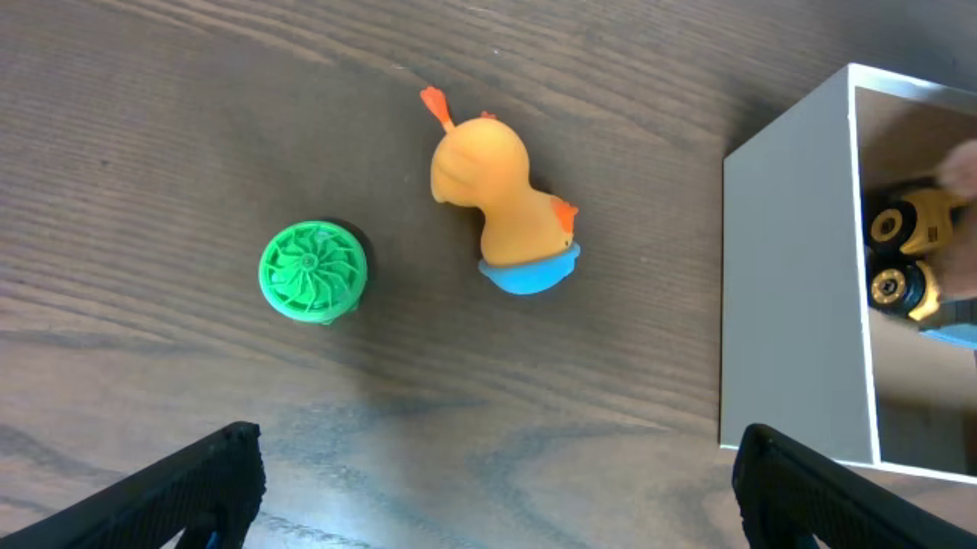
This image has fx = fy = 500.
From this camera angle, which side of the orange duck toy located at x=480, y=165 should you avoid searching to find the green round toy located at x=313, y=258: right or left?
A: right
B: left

A: right

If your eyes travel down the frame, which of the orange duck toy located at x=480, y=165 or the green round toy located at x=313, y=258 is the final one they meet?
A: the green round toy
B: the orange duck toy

A: the green round toy

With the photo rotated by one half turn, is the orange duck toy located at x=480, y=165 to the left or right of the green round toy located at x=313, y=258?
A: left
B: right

A: left

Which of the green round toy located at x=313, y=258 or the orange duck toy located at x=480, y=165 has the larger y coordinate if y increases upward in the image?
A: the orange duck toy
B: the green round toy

A: the orange duck toy

